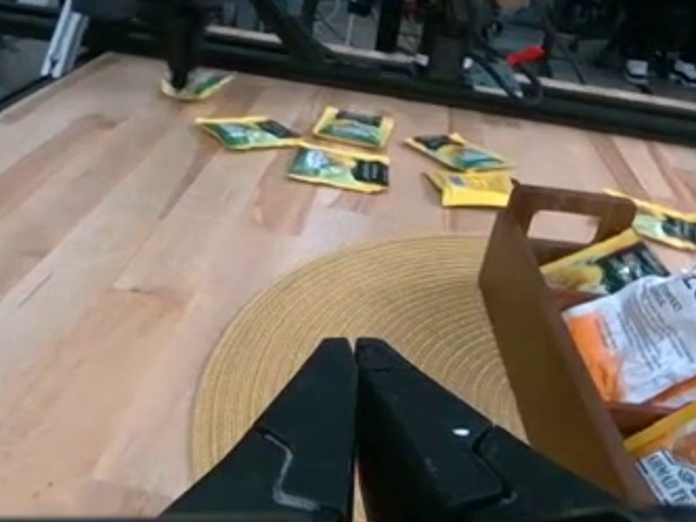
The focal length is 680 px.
depth offset pixel [621, 59] relative to pixel [533, 432]	334.7 cm.
pixel [640, 66] distance from lens	361.7 cm.
pixel [621, 59] → pixel [640, 66] length	9.8 cm.
depth to pixel [424, 179]	54.0 cm.
pixel [523, 321] depth estimate	31.9 cm.
